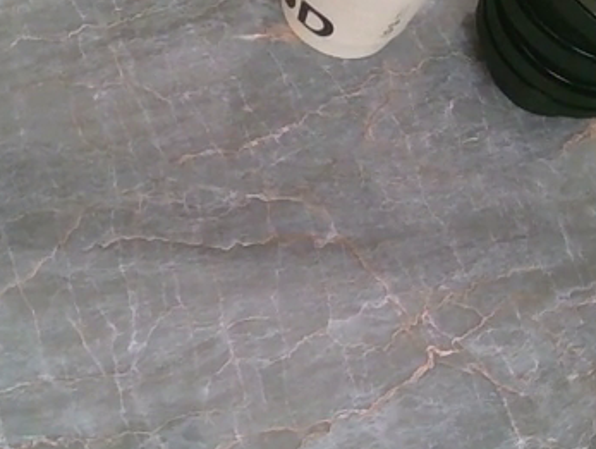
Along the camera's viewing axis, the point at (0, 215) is eleven inches out.
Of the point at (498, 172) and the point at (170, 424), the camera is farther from the point at (498, 172).
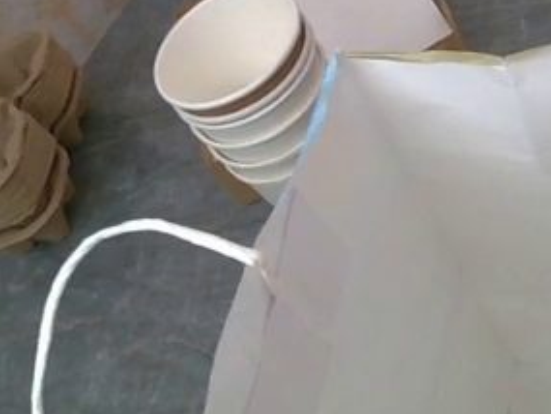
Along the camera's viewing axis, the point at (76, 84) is twenty-nine inches out.
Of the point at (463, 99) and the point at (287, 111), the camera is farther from the point at (287, 111).
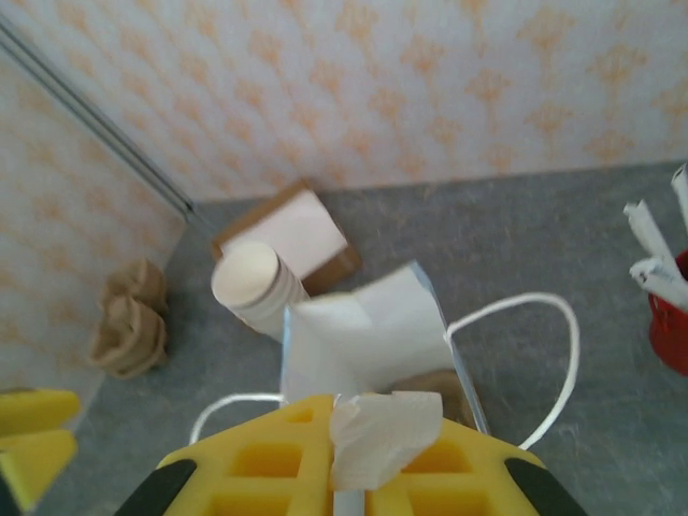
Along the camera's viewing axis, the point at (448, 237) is twenty-five inches out.
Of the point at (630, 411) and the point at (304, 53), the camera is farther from the point at (304, 53).
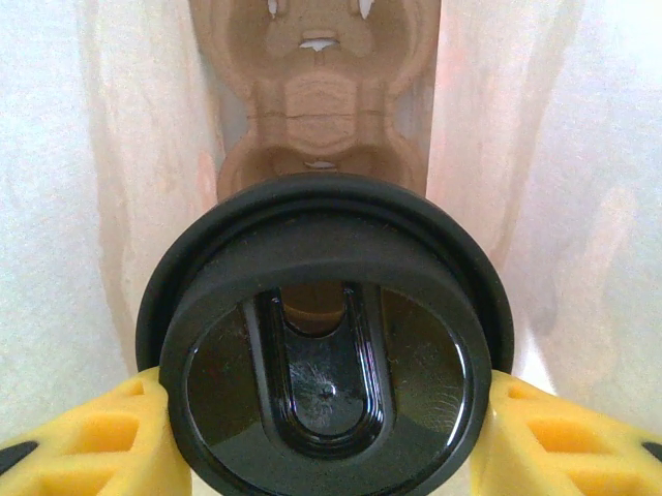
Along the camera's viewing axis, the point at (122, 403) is three inches out.
